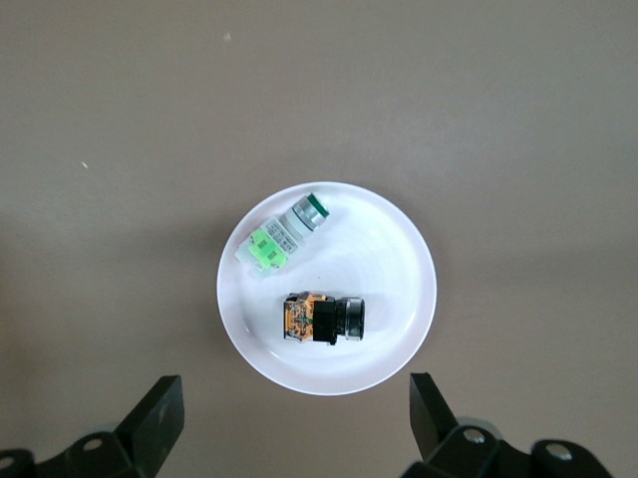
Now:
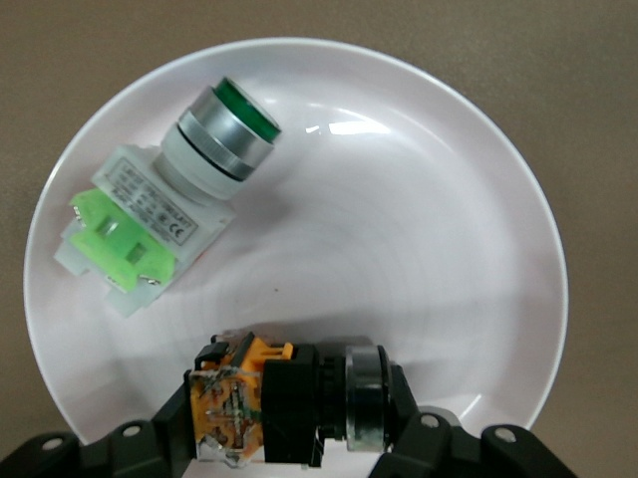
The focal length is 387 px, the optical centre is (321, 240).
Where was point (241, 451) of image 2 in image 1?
[303, 336]
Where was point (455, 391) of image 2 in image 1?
[394, 329]
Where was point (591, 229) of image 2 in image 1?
[454, 261]
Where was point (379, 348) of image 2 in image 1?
[362, 299]
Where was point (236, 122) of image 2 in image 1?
[314, 210]
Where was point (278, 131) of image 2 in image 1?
[328, 213]
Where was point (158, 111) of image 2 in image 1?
[282, 201]
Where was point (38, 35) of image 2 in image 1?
[235, 166]
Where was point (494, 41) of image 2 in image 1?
[414, 184]
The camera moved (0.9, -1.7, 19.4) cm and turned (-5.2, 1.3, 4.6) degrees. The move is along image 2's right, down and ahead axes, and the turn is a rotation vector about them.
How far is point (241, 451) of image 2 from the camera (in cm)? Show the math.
Same point in image 1: (303, 336)
Lens distortion: small
With the camera's turn undone = (303, 336) rotated by (5.2, -1.3, -4.6) degrees = (301, 301)
Shift in y = 301 - 451 = -150 px
Pixels from centre = 301 - 240 = 61 px
Depth = (focal length × move down - pixels from centre × move ahead) / shift = (387 × (-1.7) - 61 × 19.4) / (-150) = (-657.9 - 1183.4) / (-150) = -1841.3 / (-150) = 12.3 cm
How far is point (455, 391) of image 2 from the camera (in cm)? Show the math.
Same point in image 1: (394, 329)
Lens distortion: small
With the camera's turn undone = (394, 329) rotated by (5.2, -1.3, -4.6) degrees = (389, 287)
Shift in y = 287 - 391 = -104 px
Pixels from centre = 287 - 240 = 47 px
Depth = (focal length × move down - pixels from centre × move ahead) / shift = (387 × (-1.7) - 47 × 19.4) / (-104) = (-657.9 - 911.8) / (-104) = -1569.7 / (-104) = 15.1 cm
